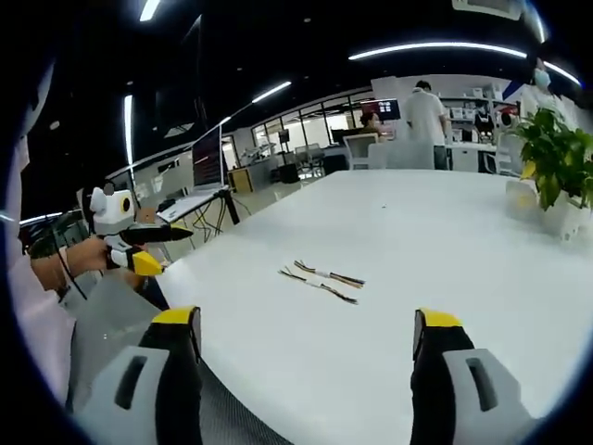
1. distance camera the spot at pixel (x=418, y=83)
It's roughly 175.0 centimetres from the lens.
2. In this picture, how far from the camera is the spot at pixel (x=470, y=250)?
It's about 28.6 centimetres away.
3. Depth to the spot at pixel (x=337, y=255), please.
It's roughly 40.3 centimetres from the lens.
